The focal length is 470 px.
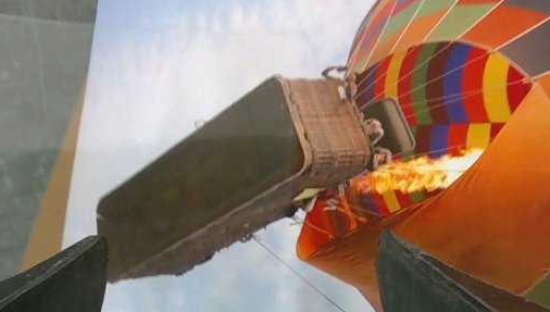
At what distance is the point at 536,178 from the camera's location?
0.996ft

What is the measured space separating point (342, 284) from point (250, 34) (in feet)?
0.650

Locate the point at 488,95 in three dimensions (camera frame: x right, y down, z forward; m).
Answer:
(0.144, -0.040, 0.330)

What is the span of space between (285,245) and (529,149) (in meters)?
0.169

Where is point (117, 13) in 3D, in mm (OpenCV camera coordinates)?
(-129, -116, 385)

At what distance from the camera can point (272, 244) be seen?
297 mm

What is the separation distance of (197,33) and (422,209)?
21.2 cm

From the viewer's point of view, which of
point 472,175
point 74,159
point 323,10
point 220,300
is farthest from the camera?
point 323,10

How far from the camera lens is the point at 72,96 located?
1.170 ft

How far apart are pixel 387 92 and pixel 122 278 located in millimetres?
219

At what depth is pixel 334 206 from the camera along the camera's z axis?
305mm

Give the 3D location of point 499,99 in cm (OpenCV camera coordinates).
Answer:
(15.0, -3.7, 32.8)

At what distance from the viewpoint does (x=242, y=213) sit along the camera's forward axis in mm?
306

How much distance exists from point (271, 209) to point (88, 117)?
0.155m

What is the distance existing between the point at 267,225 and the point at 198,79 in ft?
0.409

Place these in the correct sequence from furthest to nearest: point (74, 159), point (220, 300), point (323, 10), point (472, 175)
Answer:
point (323, 10), point (74, 159), point (472, 175), point (220, 300)

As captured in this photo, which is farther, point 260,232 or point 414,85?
point 414,85

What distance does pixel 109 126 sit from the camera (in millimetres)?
340

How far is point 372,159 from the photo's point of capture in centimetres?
31.6

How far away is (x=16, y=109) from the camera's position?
1.166 feet

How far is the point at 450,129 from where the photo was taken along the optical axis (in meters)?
0.321

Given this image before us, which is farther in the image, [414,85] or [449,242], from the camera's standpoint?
[414,85]
